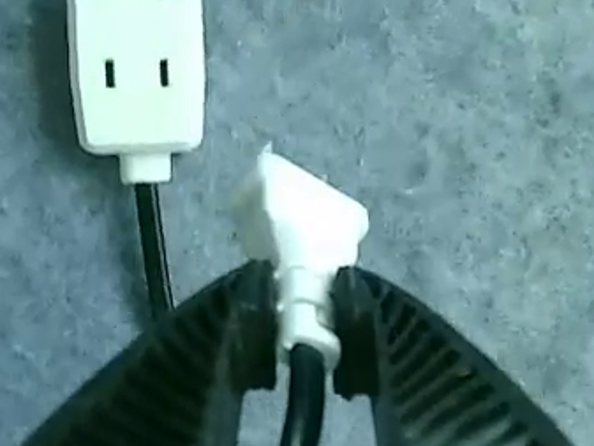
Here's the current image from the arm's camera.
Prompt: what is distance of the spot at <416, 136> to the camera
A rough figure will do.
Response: 8 inches

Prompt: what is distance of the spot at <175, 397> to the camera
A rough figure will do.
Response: 4 inches

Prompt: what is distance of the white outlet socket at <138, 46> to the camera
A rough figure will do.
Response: 7 inches

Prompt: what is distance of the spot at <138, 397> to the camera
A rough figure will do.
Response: 4 inches

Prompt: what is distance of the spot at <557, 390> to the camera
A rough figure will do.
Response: 8 inches

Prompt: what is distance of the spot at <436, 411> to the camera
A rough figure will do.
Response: 4 inches

